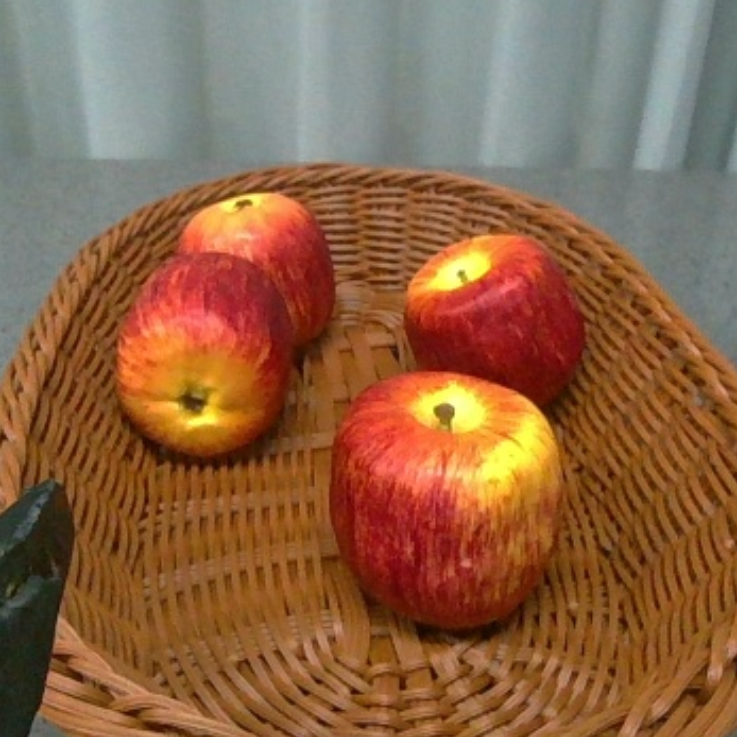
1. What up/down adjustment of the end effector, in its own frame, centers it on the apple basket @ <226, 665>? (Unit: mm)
Go 138 mm down.
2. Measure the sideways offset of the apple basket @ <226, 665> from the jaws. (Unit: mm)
Something like 40 mm left.
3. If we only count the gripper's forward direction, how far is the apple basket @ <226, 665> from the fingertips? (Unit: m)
0.082 m more.
